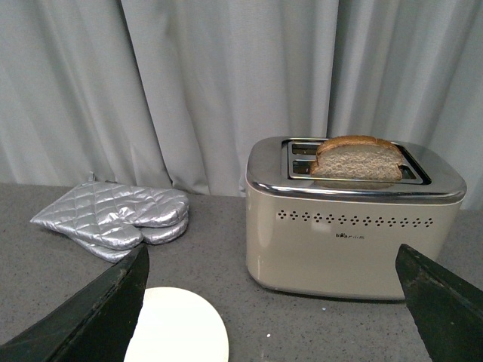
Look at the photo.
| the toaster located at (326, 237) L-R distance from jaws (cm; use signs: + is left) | -9 |
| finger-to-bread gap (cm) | 27 |
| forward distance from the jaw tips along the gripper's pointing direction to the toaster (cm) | 19 |
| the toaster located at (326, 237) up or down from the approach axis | down |
